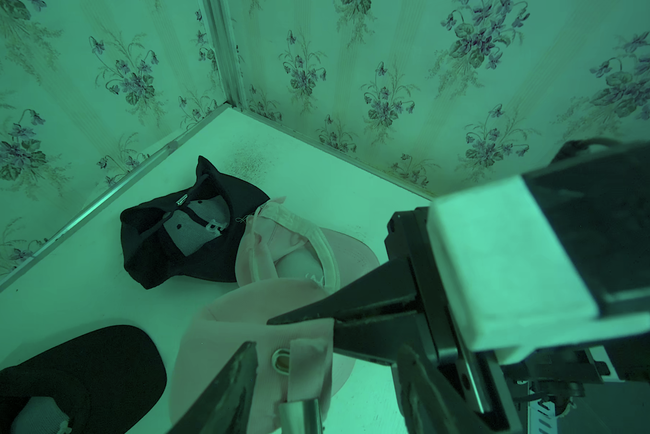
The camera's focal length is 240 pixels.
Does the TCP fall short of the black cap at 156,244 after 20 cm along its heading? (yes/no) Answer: yes
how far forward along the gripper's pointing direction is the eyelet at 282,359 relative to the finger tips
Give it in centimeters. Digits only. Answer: 1.1
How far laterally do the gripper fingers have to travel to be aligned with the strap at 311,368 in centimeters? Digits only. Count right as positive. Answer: -0.8
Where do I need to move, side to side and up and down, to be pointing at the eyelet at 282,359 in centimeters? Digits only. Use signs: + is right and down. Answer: (-2.2, 2.0)
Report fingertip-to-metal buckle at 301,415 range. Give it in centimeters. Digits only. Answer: 3.5
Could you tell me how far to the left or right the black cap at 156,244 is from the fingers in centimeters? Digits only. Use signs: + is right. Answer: -29.7
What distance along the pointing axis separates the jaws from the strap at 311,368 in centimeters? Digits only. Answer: 0.7
